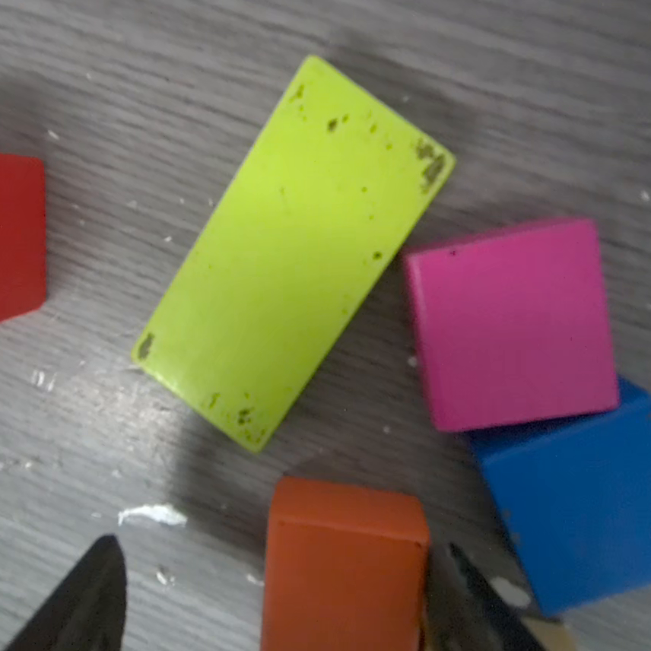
Assuming the lime bar stays put, should the orange block at (344, 535) be carried down or up in the picture to reach it?
up

In the frame, is the orange block at (344, 535) to the right or to the left of the dark blue cube at (589, 481)?
left

Horizontal direction for moving the lime bar to the dark blue cube at (589, 481)? (left/right)
right

Looking at the gripper camera image, is the lime bar narrower than 50 millimeters?
yes

